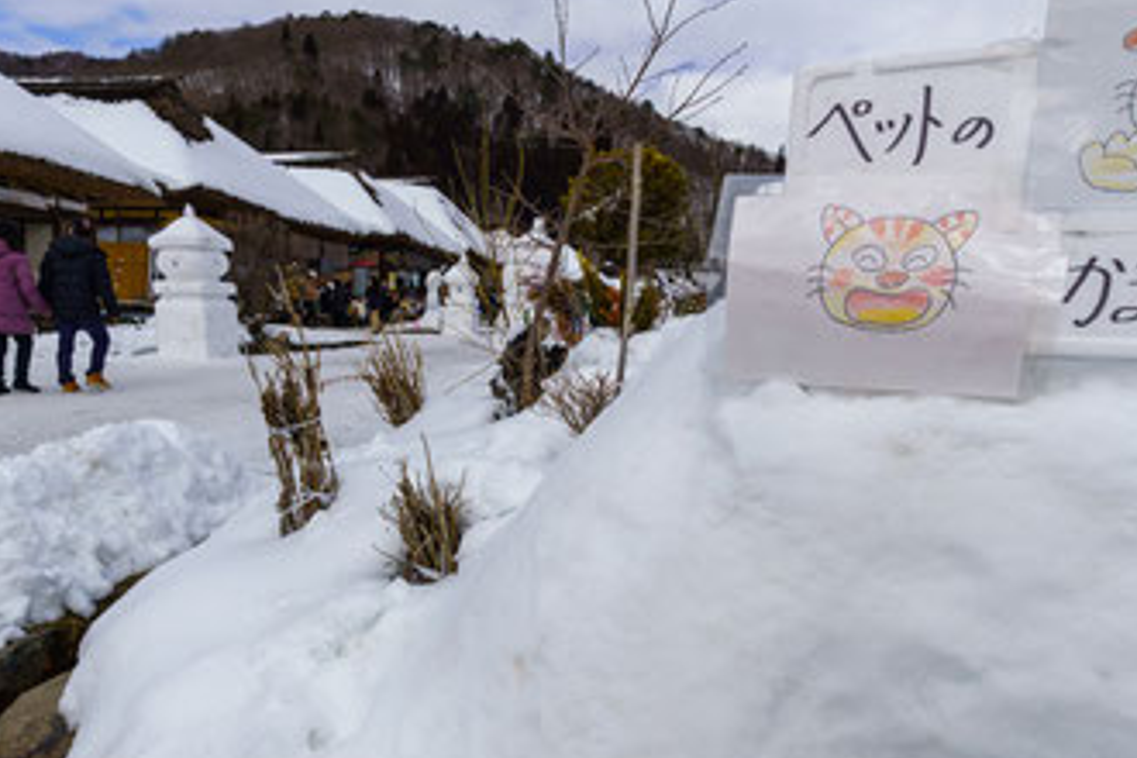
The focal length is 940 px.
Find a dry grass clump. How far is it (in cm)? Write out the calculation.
Location: (298, 435)
Edge pixels: (284, 342), (308, 521)
Size in the image = sqrt((308 - 284)^2 + (521 - 342)^2) = 181 px
True size: about 74.1 cm
Distance from the camera = focal length * true size / size in the image = 940 * 74.1 / 181 = 384.8 cm
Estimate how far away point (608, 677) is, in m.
2.498
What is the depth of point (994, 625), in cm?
237.3
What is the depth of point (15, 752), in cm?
323.7
